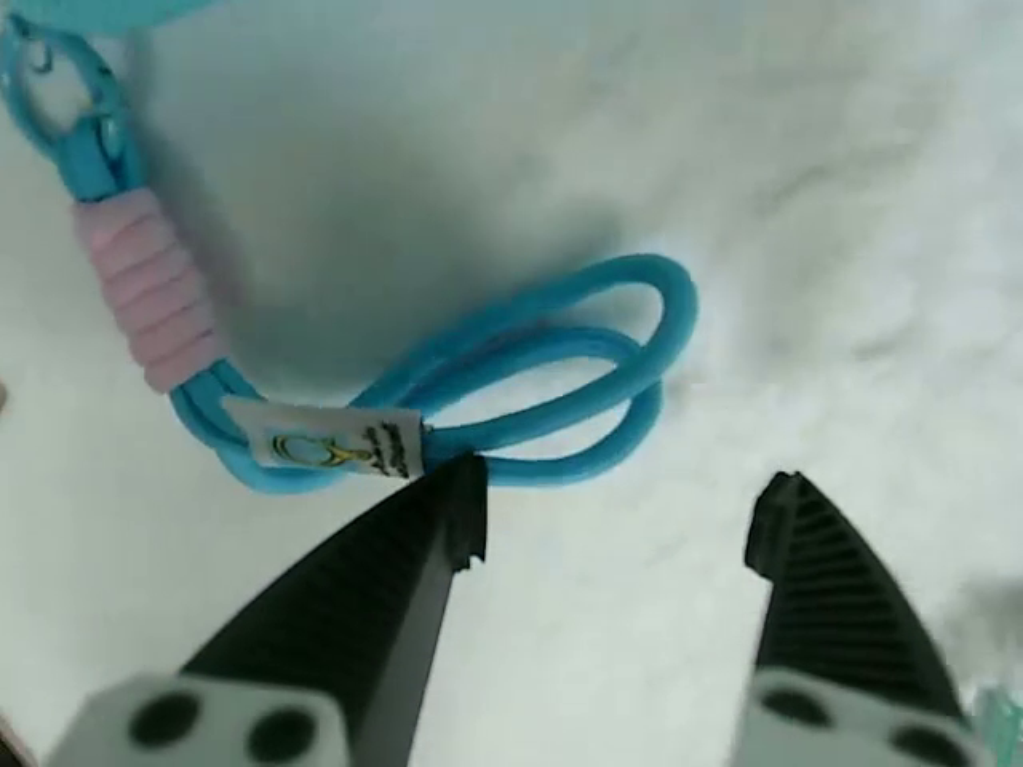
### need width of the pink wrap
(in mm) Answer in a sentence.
My estimate is 17 millimetres.

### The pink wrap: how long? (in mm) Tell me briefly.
Approximately 32 millimetres.

